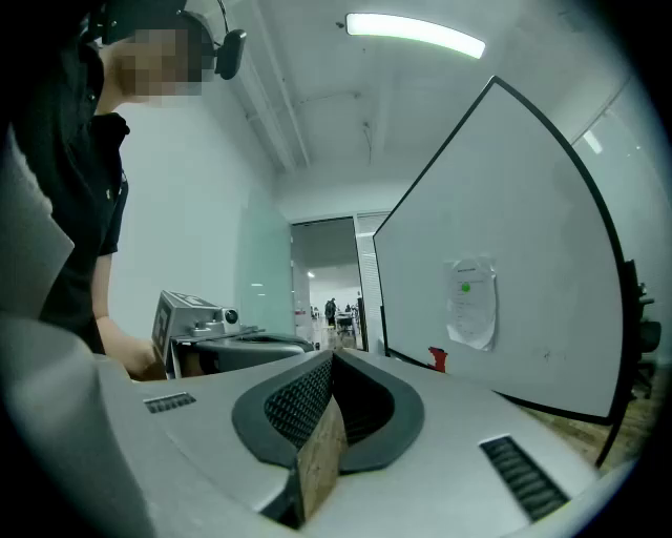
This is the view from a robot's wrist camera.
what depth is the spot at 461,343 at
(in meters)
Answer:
0.432 m
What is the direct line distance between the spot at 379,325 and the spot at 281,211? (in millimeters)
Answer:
2035 mm
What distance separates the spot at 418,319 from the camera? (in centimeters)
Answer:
69.6 cm
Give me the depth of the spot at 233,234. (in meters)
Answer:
1.286 m
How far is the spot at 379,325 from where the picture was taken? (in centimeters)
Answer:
176.1 cm
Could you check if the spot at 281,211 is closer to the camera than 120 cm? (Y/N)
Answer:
N
